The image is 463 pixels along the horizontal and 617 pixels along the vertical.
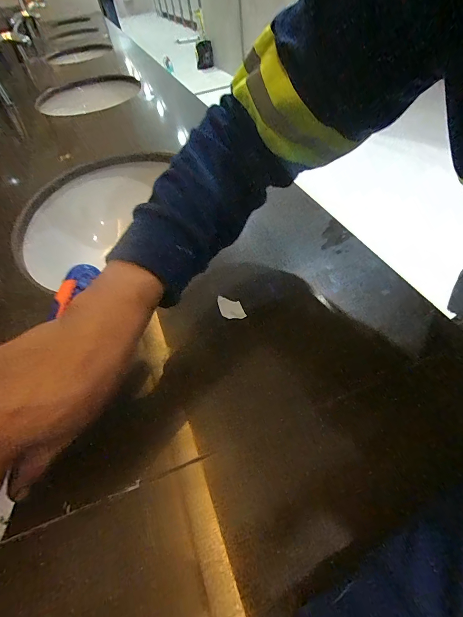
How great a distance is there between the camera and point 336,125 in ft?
0.846

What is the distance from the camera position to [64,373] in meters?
0.210

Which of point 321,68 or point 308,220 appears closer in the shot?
point 321,68

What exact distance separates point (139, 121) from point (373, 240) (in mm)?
918

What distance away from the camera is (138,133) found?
1181 millimetres

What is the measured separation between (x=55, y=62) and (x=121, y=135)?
0.841m

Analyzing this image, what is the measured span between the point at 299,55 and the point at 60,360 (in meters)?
0.273

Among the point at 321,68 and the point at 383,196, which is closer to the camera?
the point at 321,68

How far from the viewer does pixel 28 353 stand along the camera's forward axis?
21.7 cm

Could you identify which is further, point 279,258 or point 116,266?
point 279,258

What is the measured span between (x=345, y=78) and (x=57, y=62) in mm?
1910

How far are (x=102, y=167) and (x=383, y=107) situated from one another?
2.032ft

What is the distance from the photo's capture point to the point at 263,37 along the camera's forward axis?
0.254 metres

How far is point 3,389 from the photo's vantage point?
0.203 meters

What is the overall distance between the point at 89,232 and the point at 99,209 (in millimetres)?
64

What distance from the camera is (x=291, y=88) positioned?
0.241m

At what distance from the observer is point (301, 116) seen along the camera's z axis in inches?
10.03

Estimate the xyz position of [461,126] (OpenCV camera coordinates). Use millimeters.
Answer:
(189, -149, 259)

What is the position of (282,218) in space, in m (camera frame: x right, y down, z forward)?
(0.075, -0.132, 0.461)

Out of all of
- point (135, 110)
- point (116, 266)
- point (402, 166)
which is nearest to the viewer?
point (116, 266)

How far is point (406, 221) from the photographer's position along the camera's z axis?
0.665 metres

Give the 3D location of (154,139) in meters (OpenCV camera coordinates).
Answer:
(-0.310, -0.678, 1.263)

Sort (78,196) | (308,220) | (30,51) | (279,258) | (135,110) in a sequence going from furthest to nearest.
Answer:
1. (30,51)
2. (135,110)
3. (78,196)
4. (308,220)
5. (279,258)
